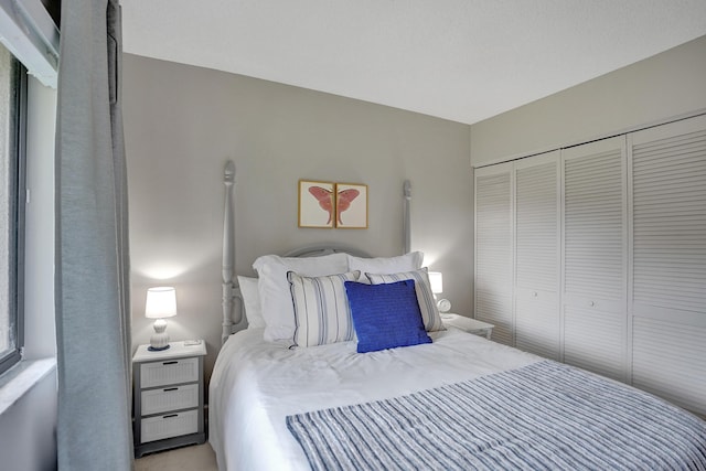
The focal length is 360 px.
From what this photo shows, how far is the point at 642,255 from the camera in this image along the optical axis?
8.08 ft

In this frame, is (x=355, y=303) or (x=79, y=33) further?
(x=355, y=303)

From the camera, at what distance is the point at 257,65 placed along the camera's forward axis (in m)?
2.51

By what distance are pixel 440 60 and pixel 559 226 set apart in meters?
1.68

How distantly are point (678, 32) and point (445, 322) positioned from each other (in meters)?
2.41

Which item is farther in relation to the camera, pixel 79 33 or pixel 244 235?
pixel 244 235

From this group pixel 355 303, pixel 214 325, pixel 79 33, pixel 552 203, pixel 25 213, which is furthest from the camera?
pixel 552 203

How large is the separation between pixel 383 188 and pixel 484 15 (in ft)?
5.11

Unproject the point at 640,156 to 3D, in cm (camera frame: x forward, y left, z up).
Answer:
(249, -201, 56)

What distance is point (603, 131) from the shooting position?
2.63m

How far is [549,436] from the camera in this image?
114cm

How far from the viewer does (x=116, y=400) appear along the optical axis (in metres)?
1.10

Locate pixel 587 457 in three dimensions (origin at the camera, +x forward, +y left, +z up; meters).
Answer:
(1.03, -0.68, -0.64)

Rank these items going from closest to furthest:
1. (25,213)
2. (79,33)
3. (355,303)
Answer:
(79,33)
(25,213)
(355,303)

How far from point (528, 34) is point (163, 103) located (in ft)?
7.83

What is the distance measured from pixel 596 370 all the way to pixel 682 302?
768mm

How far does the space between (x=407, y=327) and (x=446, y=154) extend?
211cm

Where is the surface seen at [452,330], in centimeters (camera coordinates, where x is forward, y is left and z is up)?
(248, -70, -66)

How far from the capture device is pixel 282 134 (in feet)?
9.21

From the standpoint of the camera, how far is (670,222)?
7.66 ft

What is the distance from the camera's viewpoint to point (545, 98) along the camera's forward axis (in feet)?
9.94

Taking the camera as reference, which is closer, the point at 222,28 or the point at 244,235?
the point at 222,28

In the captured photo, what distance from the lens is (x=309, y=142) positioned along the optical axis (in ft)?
9.52
